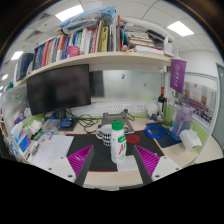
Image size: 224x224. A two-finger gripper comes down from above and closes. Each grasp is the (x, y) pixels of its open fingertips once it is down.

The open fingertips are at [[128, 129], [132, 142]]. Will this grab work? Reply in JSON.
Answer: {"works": false, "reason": "misses"}

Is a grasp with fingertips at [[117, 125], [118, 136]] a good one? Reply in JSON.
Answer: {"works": true}

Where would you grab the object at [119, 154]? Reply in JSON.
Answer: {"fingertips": [[107, 133], [124, 125]]}

